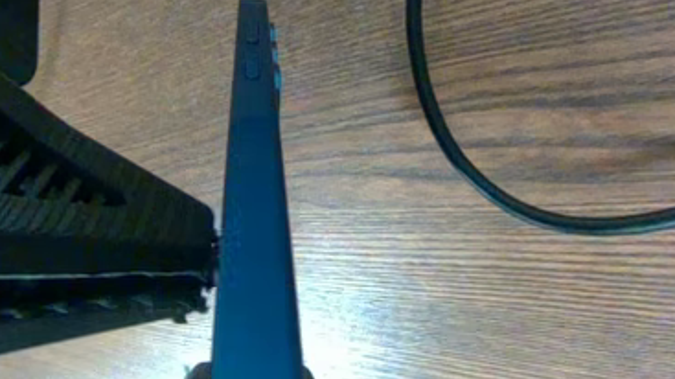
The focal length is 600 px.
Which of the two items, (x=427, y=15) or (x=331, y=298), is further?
(x=331, y=298)

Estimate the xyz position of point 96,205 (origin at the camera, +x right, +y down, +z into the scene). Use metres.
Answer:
(-0.040, 0.003, 0.094)

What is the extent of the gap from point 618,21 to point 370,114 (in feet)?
0.257

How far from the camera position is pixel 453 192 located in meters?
0.197

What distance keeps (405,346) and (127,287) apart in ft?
0.473

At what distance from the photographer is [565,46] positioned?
170 millimetres

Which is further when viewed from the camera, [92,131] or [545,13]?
[92,131]

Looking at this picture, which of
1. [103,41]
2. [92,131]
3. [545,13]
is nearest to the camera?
[545,13]

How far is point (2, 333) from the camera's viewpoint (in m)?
0.085

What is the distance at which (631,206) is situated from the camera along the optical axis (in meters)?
0.170

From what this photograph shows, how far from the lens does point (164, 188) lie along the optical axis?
0.101m

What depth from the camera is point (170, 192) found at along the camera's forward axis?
3.98 inches

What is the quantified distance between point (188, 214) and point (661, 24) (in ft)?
0.419

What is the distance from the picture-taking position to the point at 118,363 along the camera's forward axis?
333 millimetres

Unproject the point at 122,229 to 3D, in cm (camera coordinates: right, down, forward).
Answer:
(-3.3, 0.6, 8.8)

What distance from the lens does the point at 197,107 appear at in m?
0.254

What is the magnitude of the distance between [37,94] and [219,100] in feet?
0.485
